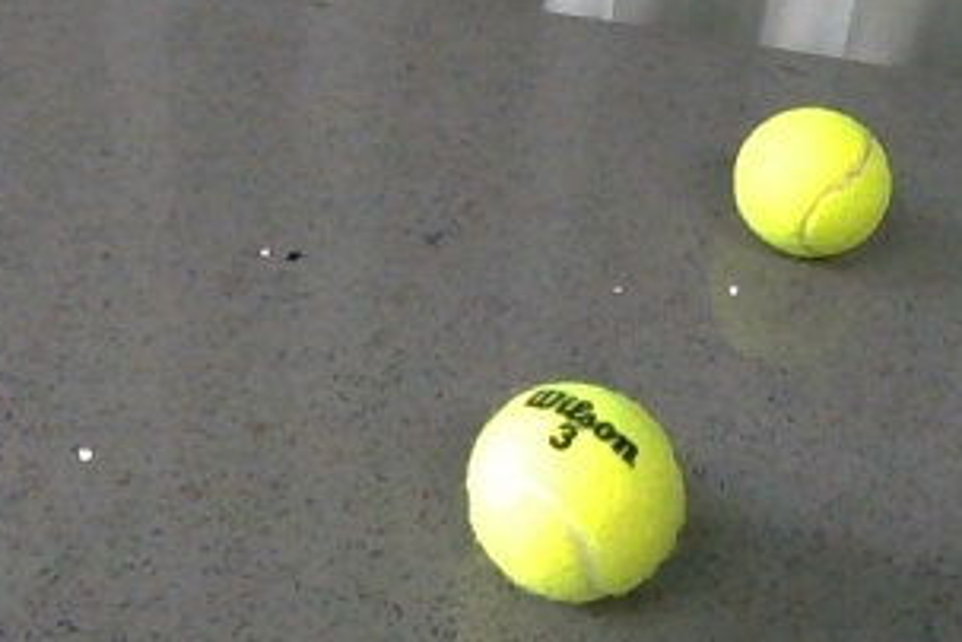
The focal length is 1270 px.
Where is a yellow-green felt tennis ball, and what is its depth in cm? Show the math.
Position in the image: (579, 500)
Opposite edges: (576, 382), (576, 602)
Size in the image = 602 - 382 = 220 px
True size: about 6.6 cm
Distance = focal length * true size / size in the image = 1270 * 6.6 / 220 = 38.1 cm
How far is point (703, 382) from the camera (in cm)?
49.2
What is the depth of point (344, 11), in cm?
75.9
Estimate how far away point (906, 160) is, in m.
0.64
